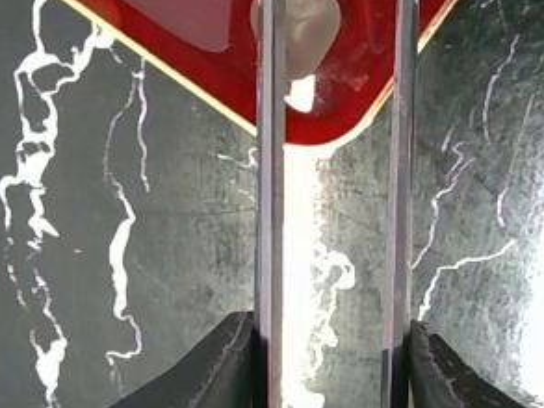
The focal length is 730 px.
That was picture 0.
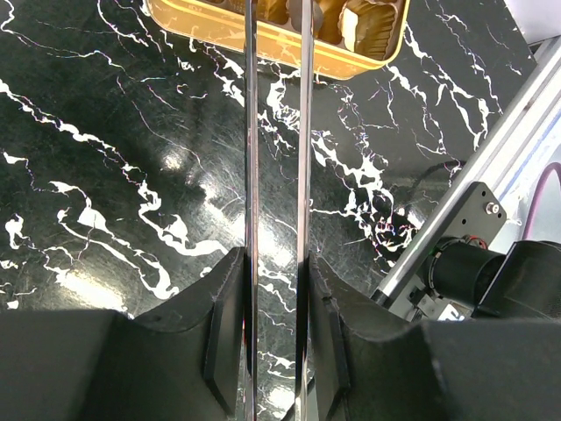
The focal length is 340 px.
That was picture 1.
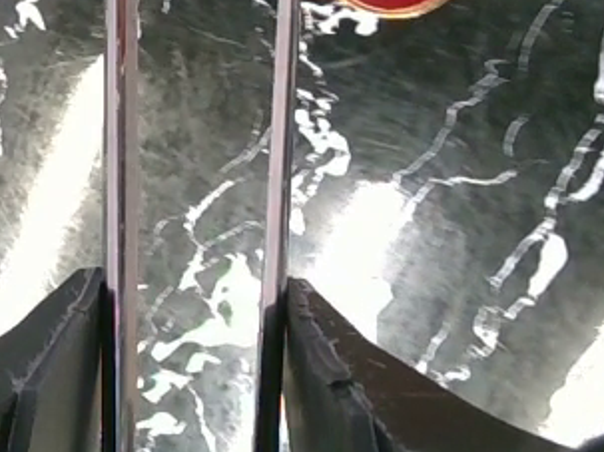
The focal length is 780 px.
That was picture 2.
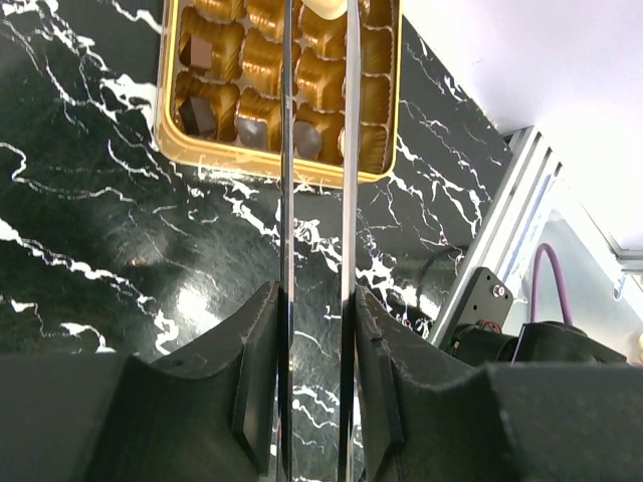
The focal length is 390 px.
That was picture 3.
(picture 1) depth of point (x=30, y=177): 0.23 meters.
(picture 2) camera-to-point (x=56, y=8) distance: 0.30 meters.
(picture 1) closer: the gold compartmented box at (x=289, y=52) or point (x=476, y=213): The gold compartmented box at (x=289, y=52).
